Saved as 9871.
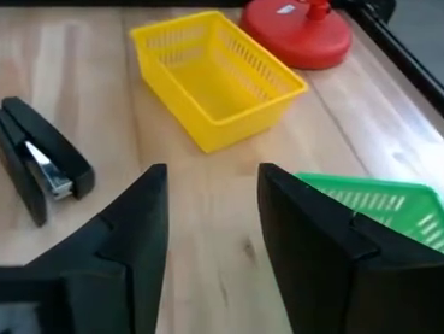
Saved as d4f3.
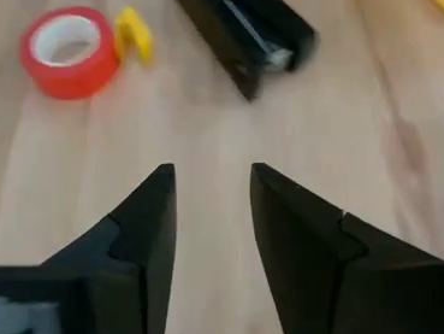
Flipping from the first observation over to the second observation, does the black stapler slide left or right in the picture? right
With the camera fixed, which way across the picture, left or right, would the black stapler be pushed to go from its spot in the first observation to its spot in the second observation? right
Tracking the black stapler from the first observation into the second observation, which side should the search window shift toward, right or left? right
